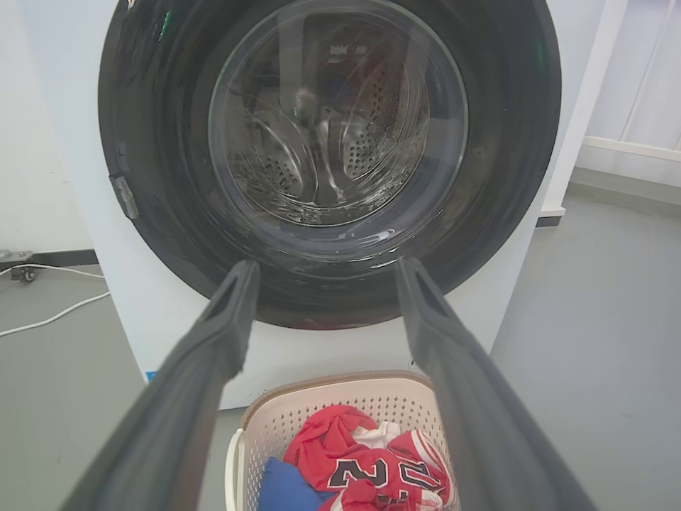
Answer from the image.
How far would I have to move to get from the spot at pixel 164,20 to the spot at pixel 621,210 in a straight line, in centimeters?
about 178.2 cm
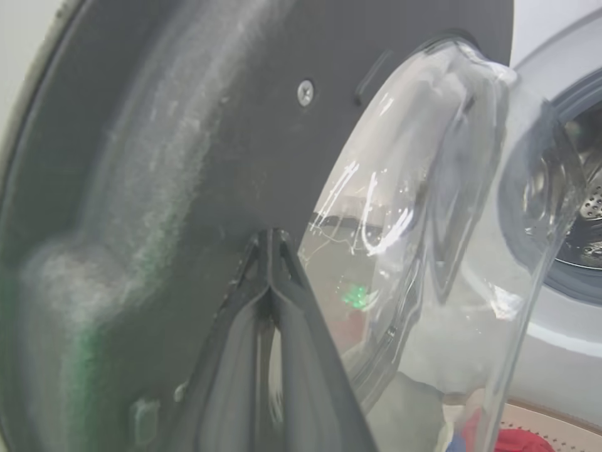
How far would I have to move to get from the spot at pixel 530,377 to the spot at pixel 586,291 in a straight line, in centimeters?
about 17.8 cm
